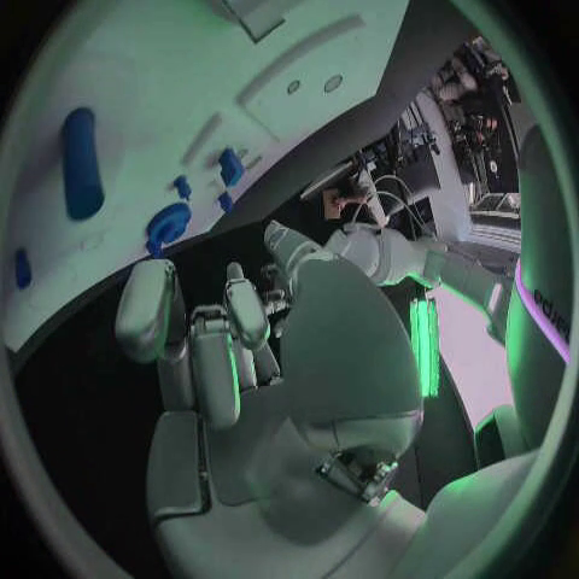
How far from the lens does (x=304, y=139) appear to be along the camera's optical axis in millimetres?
222

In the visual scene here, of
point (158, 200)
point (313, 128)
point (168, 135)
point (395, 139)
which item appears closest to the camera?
point (168, 135)

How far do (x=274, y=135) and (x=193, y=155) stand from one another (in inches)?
3.91

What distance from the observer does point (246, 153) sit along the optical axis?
16.5 cm

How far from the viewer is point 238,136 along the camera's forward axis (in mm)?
130

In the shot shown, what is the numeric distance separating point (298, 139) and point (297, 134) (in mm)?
20

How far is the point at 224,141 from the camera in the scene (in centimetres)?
12.4

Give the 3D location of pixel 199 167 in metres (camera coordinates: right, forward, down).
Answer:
(-0.087, 0.135, -0.101)

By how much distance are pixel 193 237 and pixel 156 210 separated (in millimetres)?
183

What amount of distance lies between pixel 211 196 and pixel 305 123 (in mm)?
157

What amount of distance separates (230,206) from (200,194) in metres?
0.061

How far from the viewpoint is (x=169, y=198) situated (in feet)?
0.477

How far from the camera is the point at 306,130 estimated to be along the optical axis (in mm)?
191

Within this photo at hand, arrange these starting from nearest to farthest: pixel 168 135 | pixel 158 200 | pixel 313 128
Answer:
1. pixel 168 135
2. pixel 158 200
3. pixel 313 128

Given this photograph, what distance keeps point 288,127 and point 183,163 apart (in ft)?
0.407

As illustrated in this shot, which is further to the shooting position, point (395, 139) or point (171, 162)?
point (395, 139)

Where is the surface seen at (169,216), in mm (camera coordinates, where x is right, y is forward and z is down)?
(-135, 155, -69)

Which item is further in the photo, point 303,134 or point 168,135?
point 303,134

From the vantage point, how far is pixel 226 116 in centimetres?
9.9

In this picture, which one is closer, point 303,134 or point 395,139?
point 303,134

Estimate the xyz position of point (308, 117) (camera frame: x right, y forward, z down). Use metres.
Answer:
(0.028, 0.156, -0.170)

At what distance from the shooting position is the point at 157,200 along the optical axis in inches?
5.17

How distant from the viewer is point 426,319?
21.41 inches
